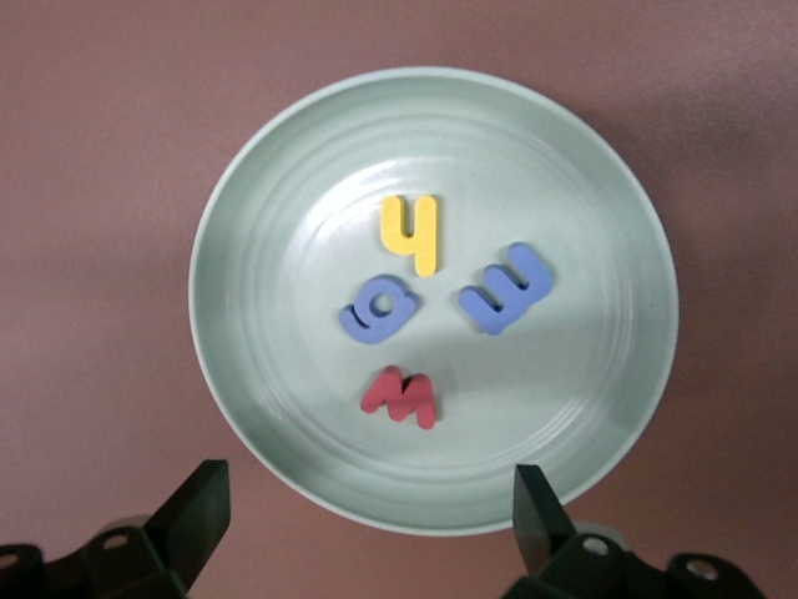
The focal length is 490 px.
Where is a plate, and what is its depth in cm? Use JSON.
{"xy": [557, 392], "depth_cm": 21.8}
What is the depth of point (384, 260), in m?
0.215
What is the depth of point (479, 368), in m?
0.222
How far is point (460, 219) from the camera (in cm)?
20.4
